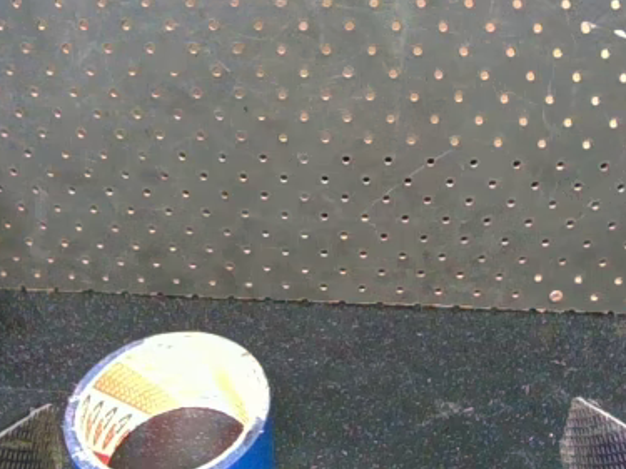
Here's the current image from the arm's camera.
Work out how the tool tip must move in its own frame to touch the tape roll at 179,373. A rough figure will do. Go 7 centimetres to the left, 12 centimetres down and 15 centimetres forward.
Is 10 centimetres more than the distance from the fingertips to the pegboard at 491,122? No.
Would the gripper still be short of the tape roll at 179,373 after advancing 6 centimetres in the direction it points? Yes.
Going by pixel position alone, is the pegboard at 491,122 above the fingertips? Yes.
